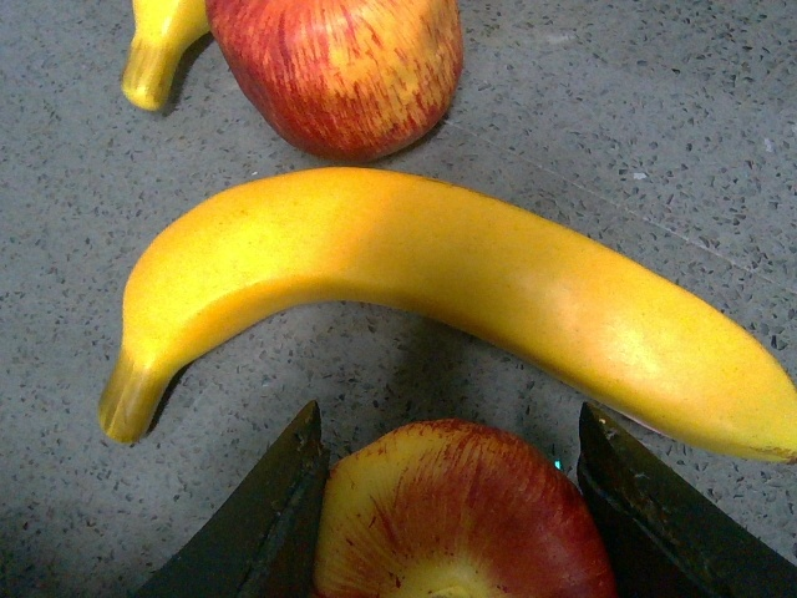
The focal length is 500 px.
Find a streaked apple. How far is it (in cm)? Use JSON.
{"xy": [353, 80], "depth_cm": 12.6}
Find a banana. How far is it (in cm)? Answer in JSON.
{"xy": [438, 249], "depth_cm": 12.6}
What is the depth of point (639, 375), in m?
0.113
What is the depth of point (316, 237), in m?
0.133
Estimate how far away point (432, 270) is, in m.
0.126
